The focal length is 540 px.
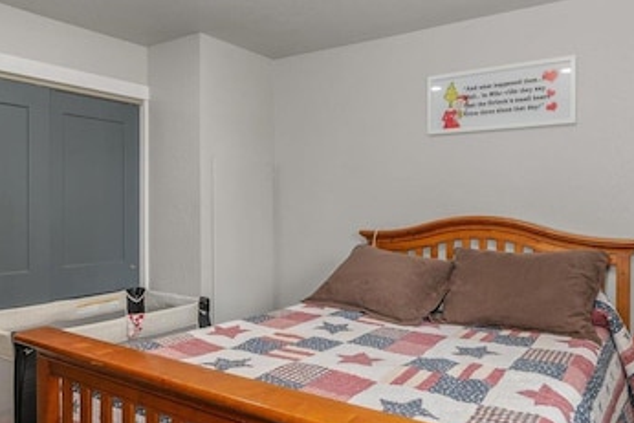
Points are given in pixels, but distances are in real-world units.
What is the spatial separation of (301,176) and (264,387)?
2515 mm

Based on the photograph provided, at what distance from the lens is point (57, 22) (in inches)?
121

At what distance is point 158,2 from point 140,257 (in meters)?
1.57

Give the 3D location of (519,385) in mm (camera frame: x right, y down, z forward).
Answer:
(596, 511, 1549)

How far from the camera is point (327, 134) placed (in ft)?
11.5

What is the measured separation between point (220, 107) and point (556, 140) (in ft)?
6.43

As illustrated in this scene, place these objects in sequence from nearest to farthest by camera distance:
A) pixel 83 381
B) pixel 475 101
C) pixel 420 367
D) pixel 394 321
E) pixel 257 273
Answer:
pixel 83 381
pixel 420 367
pixel 394 321
pixel 475 101
pixel 257 273

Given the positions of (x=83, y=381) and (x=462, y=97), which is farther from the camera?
(x=462, y=97)

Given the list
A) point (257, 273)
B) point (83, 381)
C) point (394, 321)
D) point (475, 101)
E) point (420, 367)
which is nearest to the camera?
point (83, 381)

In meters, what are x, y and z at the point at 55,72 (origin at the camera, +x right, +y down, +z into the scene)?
(-1.44, -0.77, 3.02)

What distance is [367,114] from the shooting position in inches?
132

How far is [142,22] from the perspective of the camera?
306cm

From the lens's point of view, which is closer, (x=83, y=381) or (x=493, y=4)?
(x=83, y=381)

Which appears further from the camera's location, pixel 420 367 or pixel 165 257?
pixel 165 257

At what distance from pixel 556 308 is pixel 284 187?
2.03 meters

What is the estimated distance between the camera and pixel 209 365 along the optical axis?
70.0 inches

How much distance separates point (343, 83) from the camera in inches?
136

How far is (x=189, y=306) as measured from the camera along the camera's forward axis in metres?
2.86

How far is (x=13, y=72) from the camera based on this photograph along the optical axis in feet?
9.34

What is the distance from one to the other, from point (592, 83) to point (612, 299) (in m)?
1.06

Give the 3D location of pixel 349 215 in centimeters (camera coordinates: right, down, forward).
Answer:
(21, 2, 341)

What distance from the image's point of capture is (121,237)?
11.1 ft

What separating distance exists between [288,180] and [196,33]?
43.2 inches
